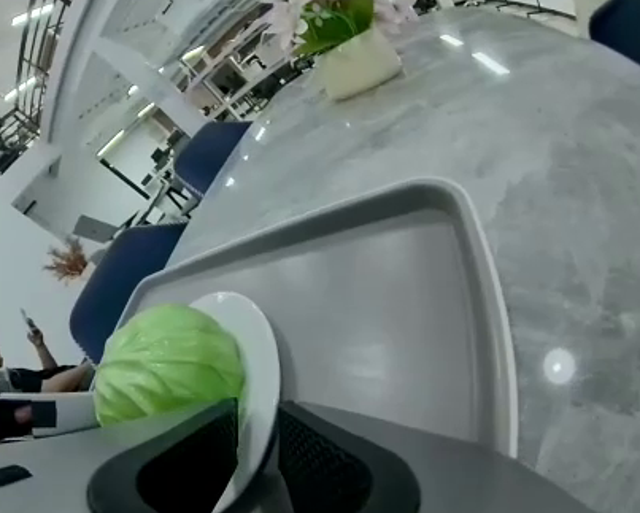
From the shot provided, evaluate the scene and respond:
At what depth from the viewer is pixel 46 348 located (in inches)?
24.45

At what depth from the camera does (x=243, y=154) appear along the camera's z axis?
498 millimetres

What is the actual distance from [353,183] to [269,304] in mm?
142

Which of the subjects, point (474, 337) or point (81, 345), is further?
point (81, 345)

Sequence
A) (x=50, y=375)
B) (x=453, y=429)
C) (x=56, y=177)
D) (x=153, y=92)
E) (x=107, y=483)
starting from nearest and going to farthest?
(x=107, y=483)
(x=453, y=429)
(x=50, y=375)
(x=153, y=92)
(x=56, y=177)

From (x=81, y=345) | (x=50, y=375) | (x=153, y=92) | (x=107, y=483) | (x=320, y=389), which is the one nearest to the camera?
(x=107, y=483)

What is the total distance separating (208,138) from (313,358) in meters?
0.742

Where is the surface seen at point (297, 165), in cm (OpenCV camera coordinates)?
(-2.7, -12.4, 32.3)

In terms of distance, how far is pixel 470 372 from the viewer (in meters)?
0.094

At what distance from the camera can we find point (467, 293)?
0.364ft

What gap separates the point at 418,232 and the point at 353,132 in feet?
0.682

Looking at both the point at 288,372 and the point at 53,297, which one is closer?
the point at 288,372

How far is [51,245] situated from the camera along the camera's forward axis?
4.883 ft

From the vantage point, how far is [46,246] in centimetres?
143.7

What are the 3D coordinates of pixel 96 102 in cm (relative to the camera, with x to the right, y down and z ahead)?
(-356.8, -285.1, 263.9)

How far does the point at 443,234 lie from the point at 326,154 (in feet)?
0.679

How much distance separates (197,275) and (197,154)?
1.700ft

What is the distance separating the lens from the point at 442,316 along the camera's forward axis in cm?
11.5

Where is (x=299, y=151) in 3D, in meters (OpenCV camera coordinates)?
(-0.026, -0.156, 0.347)

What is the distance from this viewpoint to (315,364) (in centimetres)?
12.8

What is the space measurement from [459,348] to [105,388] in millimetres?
184

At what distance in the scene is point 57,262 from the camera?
67.0cm

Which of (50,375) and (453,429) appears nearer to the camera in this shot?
(453,429)
